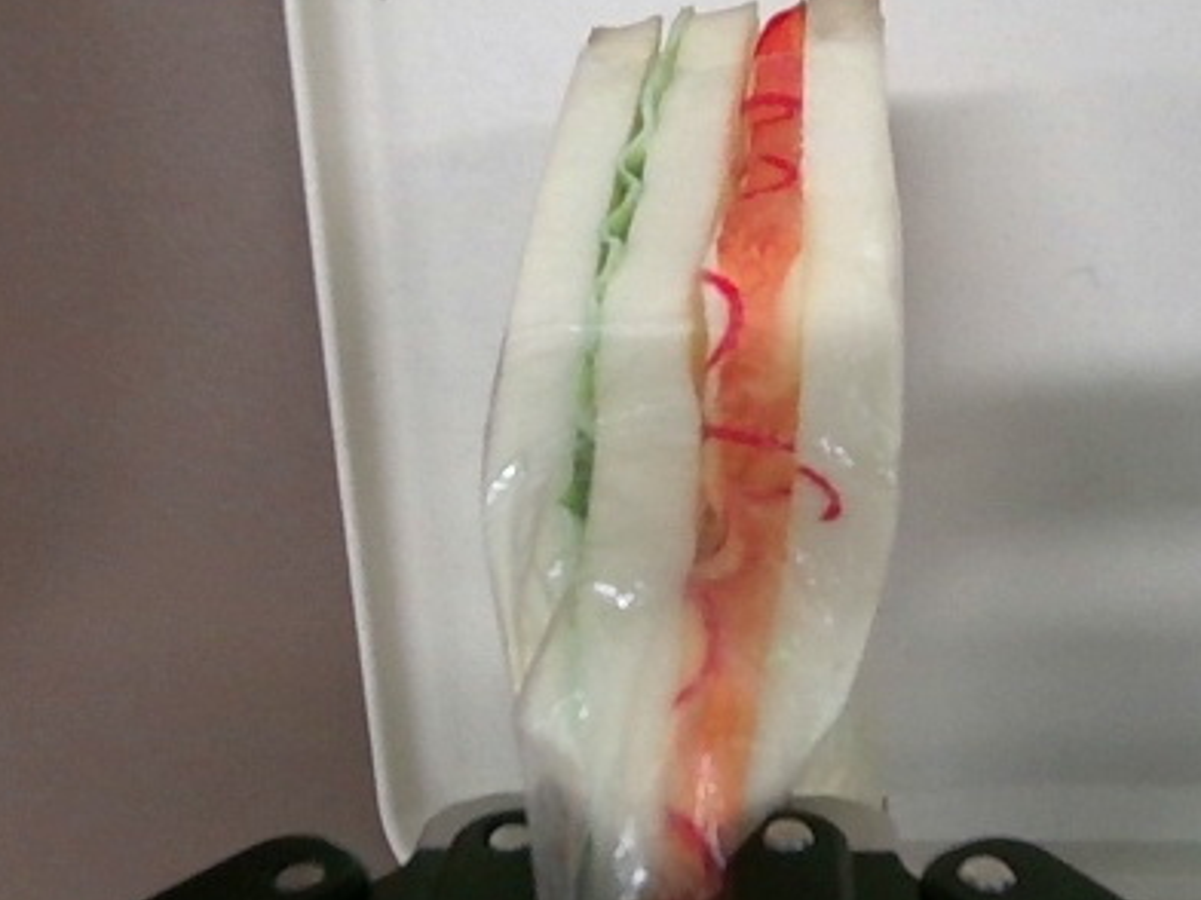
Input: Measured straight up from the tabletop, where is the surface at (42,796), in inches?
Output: 0.0 inches
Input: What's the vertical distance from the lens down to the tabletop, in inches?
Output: 10.0 inches
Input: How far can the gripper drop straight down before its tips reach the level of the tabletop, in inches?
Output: 4.0 inches
